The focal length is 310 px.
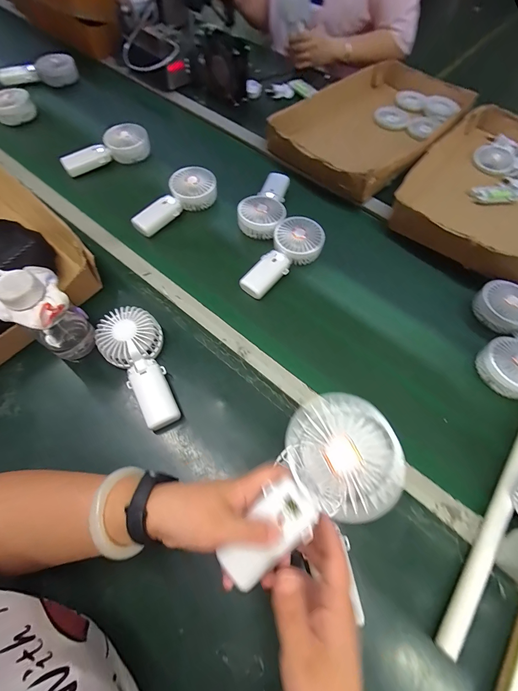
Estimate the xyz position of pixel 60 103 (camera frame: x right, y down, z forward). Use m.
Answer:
(-0.444, -0.543, 0.697)

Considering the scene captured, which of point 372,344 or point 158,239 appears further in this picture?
point 158,239

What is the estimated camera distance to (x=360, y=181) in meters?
0.614

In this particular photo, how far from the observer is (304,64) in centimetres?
87.3

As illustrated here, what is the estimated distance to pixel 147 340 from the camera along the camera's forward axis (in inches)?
17.42

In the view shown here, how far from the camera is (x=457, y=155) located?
0.732 m

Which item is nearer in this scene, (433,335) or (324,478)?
(324,478)

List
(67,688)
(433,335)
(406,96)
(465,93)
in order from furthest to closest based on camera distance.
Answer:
1. (406,96)
2. (465,93)
3. (433,335)
4. (67,688)

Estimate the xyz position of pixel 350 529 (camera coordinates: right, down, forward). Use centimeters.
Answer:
(11.4, 22.9, 38.7)

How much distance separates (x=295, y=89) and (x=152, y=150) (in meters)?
0.479

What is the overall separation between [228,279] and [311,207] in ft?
0.791

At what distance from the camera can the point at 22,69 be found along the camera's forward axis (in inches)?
26.95

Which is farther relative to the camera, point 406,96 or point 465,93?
point 406,96

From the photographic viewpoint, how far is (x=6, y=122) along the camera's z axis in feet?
2.158

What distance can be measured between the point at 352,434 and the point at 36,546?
0.294m

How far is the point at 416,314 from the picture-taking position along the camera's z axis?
528 mm

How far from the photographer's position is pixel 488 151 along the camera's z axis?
2.358 ft

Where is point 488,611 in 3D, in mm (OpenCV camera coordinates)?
(256, 297, 346)

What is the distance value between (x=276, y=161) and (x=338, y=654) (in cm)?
82.4

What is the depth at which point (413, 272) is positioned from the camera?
1.886 ft

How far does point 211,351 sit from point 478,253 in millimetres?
487

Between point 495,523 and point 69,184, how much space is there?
90.3 cm

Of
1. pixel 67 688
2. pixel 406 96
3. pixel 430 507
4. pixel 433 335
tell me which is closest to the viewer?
pixel 67 688
